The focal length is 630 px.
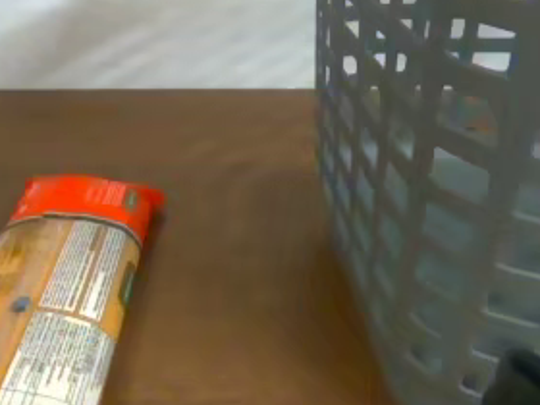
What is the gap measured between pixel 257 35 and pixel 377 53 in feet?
1.21

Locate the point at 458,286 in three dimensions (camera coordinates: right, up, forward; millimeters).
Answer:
(67, -30, 242)

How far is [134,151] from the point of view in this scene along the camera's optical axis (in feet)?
1.66

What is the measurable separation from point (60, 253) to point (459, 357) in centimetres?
20.4

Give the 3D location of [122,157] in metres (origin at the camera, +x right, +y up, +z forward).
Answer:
(-0.120, 0.037, 0.496)

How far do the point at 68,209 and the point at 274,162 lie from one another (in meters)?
0.19

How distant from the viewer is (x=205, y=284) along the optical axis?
0.38 m

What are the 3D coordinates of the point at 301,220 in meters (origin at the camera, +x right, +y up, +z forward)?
(0.020, -0.012, 0.443)

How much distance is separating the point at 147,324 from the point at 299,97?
1.121ft

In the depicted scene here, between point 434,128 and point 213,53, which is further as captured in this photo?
point 213,53

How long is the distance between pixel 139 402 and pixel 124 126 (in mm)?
301

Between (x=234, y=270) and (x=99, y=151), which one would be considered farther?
(x=99, y=151)

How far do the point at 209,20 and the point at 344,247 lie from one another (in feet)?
1.02

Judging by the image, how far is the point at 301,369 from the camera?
0.33 metres

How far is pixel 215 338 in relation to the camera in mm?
340

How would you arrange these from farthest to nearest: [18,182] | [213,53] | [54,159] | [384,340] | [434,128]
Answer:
[213,53], [54,159], [18,182], [384,340], [434,128]

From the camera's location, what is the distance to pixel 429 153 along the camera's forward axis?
0.23 metres

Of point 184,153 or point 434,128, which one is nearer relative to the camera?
point 434,128

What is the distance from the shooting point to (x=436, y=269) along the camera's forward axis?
254 millimetres

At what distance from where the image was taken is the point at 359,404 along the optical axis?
314 mm

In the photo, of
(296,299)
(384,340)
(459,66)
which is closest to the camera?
(459,66)

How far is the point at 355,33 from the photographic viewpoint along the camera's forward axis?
0.912 feet

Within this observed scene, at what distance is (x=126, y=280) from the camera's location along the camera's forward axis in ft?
1.12
